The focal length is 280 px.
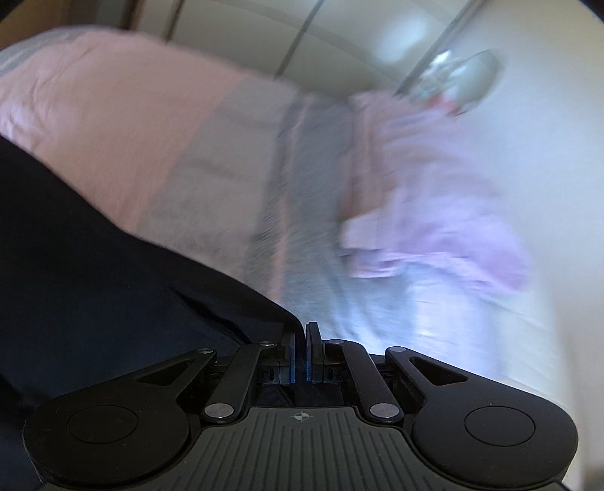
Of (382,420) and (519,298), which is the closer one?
(382,420)

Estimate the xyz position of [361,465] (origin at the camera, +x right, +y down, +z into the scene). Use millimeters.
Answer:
(12, 37, 41)

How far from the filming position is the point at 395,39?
1.34m

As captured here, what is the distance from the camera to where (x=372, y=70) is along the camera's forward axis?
154.7 centimetres

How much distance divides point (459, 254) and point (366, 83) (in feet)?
5.44

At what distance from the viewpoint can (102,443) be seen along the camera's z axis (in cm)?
3.8

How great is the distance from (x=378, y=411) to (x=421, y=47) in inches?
84.59

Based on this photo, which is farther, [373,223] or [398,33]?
[398,33]

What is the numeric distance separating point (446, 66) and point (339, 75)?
741 millimetres

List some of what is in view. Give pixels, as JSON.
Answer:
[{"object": "grey band", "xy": [227, 181]}]

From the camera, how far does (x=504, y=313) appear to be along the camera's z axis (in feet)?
1.89

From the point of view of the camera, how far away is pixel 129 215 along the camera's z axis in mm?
434

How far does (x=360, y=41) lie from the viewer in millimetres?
1389

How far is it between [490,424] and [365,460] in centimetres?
3.1

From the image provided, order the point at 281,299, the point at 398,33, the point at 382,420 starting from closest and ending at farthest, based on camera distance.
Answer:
the point at 382,420
the point at 281,299
the point at 398,33

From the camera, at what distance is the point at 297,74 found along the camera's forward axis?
1.61 meters

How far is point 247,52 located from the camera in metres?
1.47

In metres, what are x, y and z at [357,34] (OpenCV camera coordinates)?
(0.395, -1.487, 1.349)
